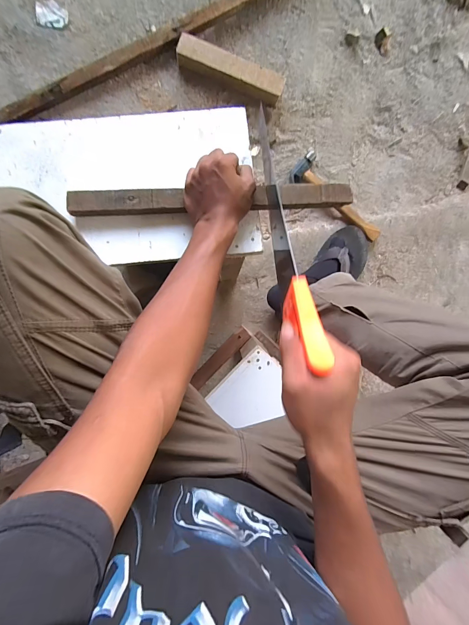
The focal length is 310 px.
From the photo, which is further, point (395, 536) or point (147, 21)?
point (395, 536)

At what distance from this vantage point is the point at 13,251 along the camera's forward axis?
24.1 centimetres

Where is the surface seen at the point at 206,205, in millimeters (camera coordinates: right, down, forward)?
(-37, -141, 403)

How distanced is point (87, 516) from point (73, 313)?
168mm

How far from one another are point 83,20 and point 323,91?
0.548m

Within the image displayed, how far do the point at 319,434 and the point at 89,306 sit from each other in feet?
0.787

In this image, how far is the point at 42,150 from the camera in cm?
44.6

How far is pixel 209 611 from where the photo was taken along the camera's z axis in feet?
0.600

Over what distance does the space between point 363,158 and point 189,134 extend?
463 millimetres

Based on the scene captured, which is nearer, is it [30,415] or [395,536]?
[30,415]

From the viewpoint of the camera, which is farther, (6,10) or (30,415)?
(6,10)

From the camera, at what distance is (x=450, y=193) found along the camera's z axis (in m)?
0.717

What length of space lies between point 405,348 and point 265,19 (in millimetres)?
765

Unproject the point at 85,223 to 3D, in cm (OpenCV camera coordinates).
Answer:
(-21.7, -13.0, 44.5)

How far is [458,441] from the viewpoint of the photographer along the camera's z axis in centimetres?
35.0

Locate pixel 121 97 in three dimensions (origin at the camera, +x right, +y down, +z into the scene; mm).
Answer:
(-254, -484, 688)

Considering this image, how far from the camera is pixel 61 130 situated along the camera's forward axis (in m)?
0.447

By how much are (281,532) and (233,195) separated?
387mm

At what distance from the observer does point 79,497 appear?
0.172 meters

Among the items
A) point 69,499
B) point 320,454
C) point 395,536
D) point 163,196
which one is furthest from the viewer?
point 395,536

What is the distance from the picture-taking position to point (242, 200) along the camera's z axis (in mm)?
405

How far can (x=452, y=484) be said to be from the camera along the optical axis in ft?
1.158

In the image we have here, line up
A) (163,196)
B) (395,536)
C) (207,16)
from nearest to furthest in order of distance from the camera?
(163,196) → (207,16) → (395,536)
